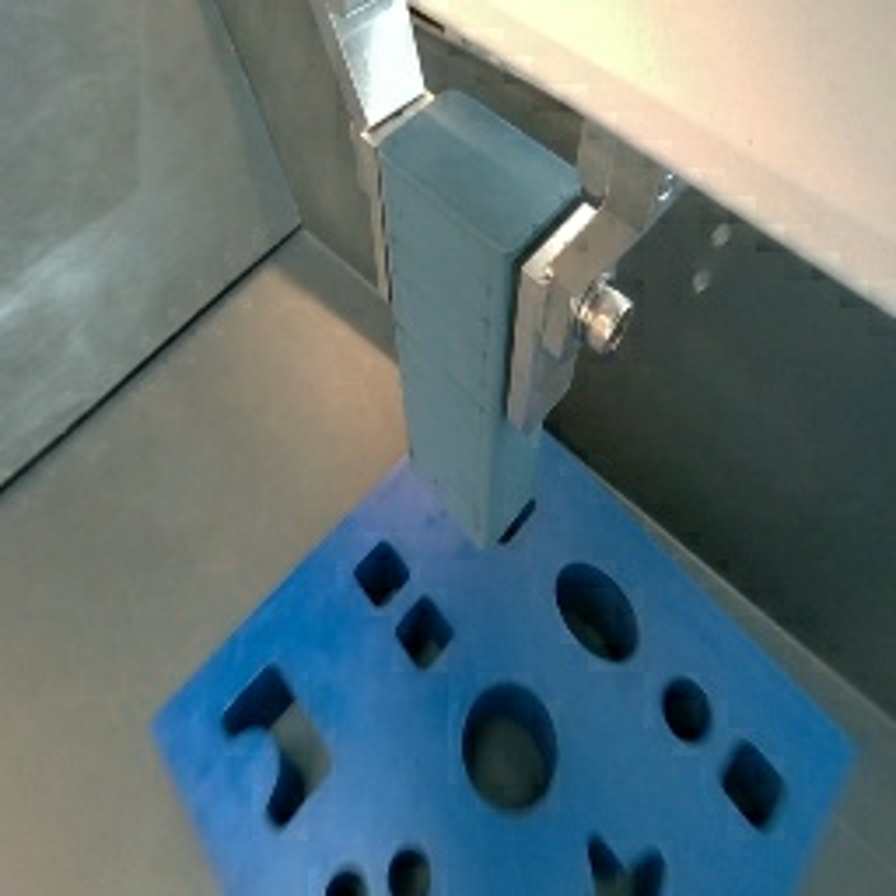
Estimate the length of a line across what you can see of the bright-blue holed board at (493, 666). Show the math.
Real size: about 27.2 cm
Edges: (204, 666), (775, 666)
Size in the image = 775 - 204 = 571 px
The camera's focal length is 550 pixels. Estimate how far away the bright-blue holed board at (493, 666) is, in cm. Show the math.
Depth = focal length * real size / size in the image = 550 * 27.2 / 571 = 26.2 cm
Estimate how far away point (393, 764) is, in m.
0.242
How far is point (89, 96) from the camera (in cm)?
39.9
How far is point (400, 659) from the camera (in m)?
0.263
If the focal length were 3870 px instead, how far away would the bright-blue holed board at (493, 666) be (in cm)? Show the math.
Depth = focal length * real size / size in the image = 3870 * 27.2 / 571 = 184.4 cm
